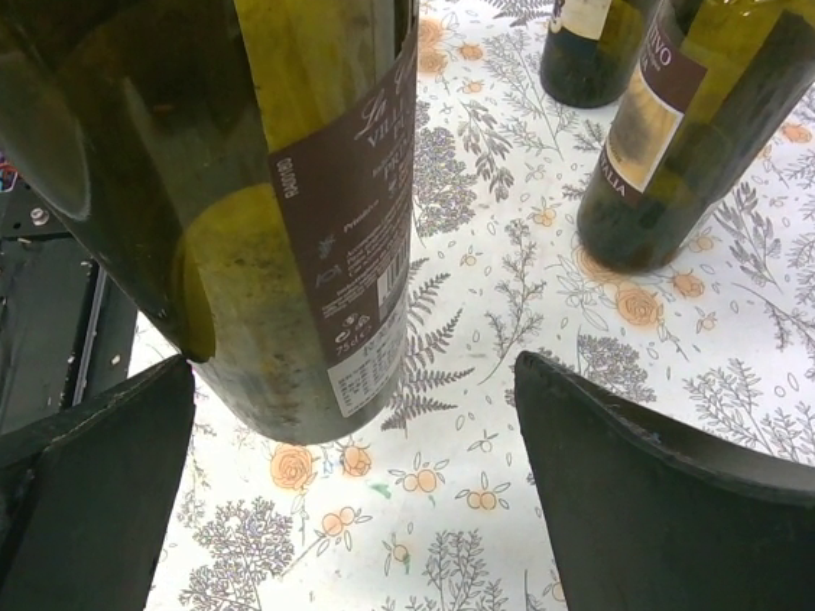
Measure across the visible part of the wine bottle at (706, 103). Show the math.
Actual span ≈ 7.1 cm
Edge pixels: (633, 75), (775, 131)
Apparent span = √((775 - 633)² + (131 - 75)²) = 153 px
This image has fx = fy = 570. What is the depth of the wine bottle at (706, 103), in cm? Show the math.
Distance from the camera = focal length · actual span / apparent span = 570 · 7.1 / 153 = 26.5 cm
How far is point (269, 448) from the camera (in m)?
0.354
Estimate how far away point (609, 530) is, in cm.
9.5
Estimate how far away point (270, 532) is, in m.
0.330
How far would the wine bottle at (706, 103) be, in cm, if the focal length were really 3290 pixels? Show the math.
Distance from the camera = focal length · actual span / apparent span = 3290 · 7.1 / 153 = 152.7 cm
